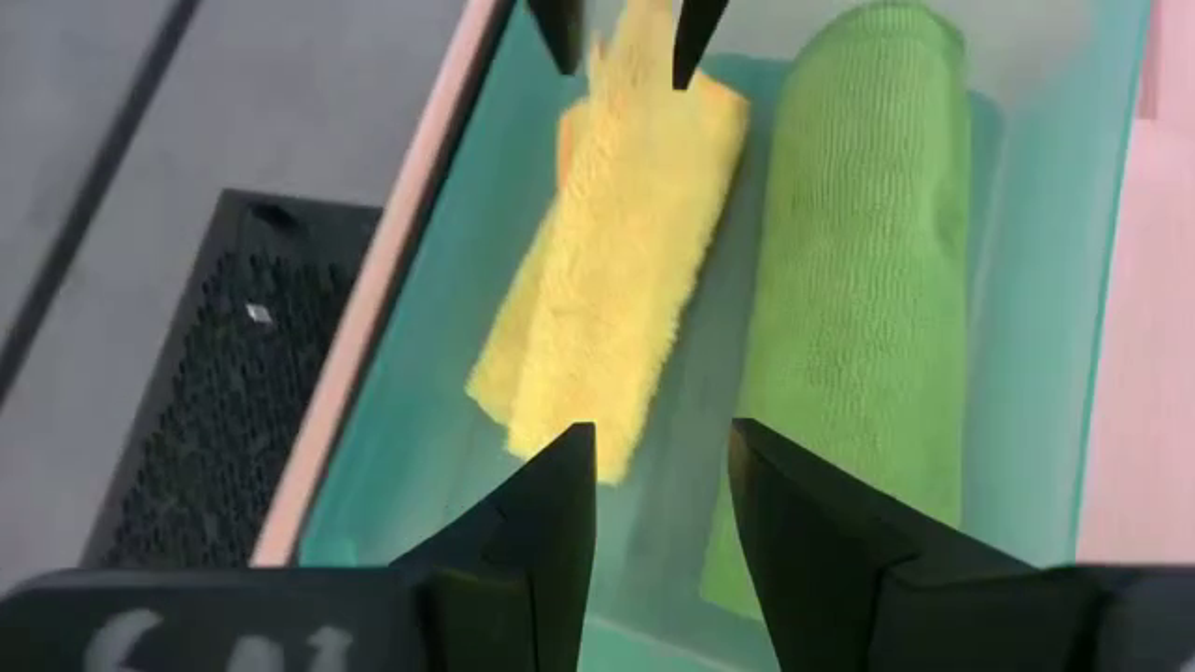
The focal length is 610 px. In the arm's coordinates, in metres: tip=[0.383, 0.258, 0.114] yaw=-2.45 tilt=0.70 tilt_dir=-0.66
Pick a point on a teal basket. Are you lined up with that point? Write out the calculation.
Teal basket: at (421, 460)
Spot straight below the gripper: (690, 497)
Gap right in the picture ≈ -0.099 m
Gap up in the picture ≈ 0.014 m
Picture right, in the arm's axes = (cos(yaw), sin(yaw)) = (cos(-2.45), sin(-2.45)) = (-0.770, -0.638)
Picture up, in the arm's axes = (-sin(yaw), cos(yaw)) = (0.638, -0.770)
Move = gap right · picture right + gap up · picture up = -0.099 · (-0.770, -0.638) + 0.014 · (0.638, -0.770) = (0.085, 0.052) m
New position = tip + move = (0.383, 0.258) + (0.085, 0.052) = (0.468, 0.310) m
Distance to move = √(0.085² + 0.052²) = 0.100 m
Lined up (within 0.02 m)? 0.100 ≥ 0.02, so no
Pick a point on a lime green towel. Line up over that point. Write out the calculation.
Lime green towel: at (856, 338)
Spot straight below the gripper: (690, 497)
Gap right in the picture ≈ 0.054 m
Gap up in the picture ≈ 0.043 m
Picture right, in the arm's axes = (cos(yaw), sin(yaw)) = (cos(-2.45), sin(-2.45)) = (-0.770, -0.638)
Picture up, in the arm's axes = (-sin(yaw), cos(yaw)) = (0.638, -0.770)
Move = gap right · picture right + gap up · picture up = 0.054 · (-0.770, -0.638) + 0.043 · (0.638, -0.770) = (-0.014, -0.068) m
New position = tip + move = (0.383, 0.258) + (-0.014, -0.068) = (0.369, 0.190) m
Distance to move = √((-0.014)² + (-0.068)²) = 0.069 m
Already lined up (within 0.02 m)? 0.069 ≥ 0.02, so no
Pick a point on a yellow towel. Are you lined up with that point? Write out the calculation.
Yellow towel: at (583, 335)
Spot straight below the gripper: (690, 497)
Gap right in the picture ≈ -0.028 m
Gap up in the picture ≈ 0.046 m
Picture right, in the arm's axes = (cos(yaw), sin(yaw)) = (cos(-2.45), sin(-2.45)) = (-0.770, -0.638)
Picture up, in the arm's axes = (-sin(yaw), cos(yaw)) = (0.638, -0.770)
Move = gap right · picture right + gap up · picture up = -0.028 · (-0.770, -0.638) + 0.046 · (0.638, -0.770) = (0.051, -0.018) m
New position = tip + move = (0.383, 0.258) + (0.051, -0.018) = (0.434, 0.240) m
Distance to move = √(0.051² + (-0.018)²) = 0.054 m
Lined up (within 0.02 m)? 0.054 ≥ 0.02, so no
